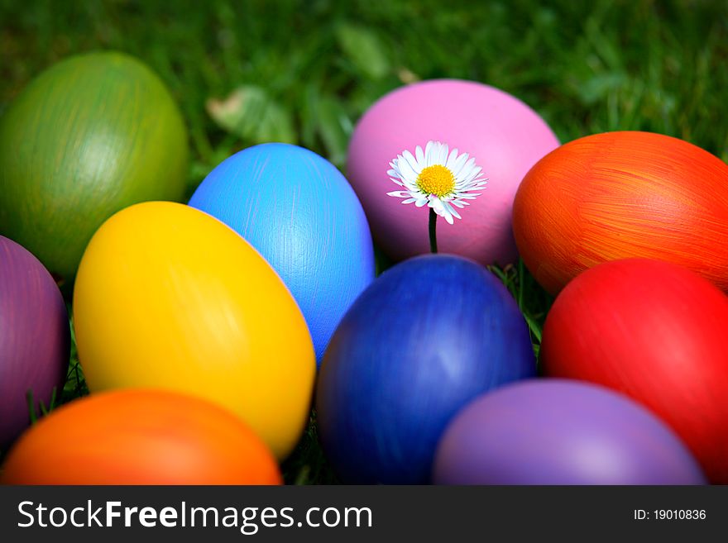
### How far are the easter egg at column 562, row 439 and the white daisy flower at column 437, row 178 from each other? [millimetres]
71

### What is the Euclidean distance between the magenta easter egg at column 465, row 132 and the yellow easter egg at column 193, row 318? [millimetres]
97

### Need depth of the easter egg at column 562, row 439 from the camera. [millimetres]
193

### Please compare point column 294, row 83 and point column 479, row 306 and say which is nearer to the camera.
point column 479, row 306

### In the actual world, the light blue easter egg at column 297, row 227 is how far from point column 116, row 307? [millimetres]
50

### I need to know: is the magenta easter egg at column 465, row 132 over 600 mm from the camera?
no

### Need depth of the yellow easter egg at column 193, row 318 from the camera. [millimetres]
216

